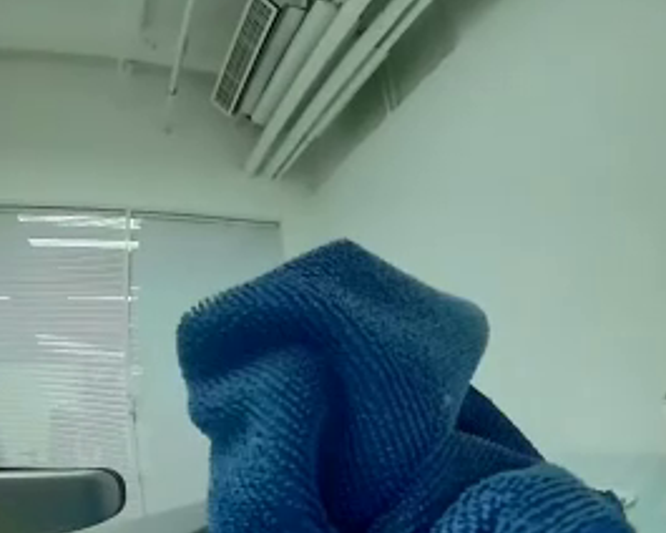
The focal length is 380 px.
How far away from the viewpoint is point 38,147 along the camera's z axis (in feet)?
7.066

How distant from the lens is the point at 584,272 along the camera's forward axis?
1.153 m

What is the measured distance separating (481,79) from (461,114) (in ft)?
0.607

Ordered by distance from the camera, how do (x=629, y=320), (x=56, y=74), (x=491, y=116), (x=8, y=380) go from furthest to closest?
(x=56, y=74) > (x=8, y=380) > (x=491, y=116) > (x=629, y=320)

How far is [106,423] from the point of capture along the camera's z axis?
1942mm

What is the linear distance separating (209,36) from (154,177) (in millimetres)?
1017

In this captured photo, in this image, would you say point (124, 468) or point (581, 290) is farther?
point (124, 468)

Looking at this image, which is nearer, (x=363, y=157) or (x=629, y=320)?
(x=629, y=320)

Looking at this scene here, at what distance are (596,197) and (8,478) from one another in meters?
1.471

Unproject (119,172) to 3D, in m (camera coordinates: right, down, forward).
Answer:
(-1.438, -0.649, 2.369)

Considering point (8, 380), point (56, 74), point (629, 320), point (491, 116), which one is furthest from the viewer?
point (56, 74)

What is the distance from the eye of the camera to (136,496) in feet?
6.185

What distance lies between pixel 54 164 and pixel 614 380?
10.368 feet

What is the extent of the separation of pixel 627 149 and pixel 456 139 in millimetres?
797

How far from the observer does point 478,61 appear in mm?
1582

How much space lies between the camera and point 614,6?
1017 mm

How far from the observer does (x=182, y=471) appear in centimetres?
204.8

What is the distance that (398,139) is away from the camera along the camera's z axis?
2.084 metres

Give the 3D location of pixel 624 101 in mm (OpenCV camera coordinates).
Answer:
(955, -562, 1025)

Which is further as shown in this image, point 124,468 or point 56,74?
point 56,74

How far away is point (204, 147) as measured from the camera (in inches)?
106.23

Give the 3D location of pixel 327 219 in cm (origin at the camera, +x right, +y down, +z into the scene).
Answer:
(-3.7, -33.8, 275.1)
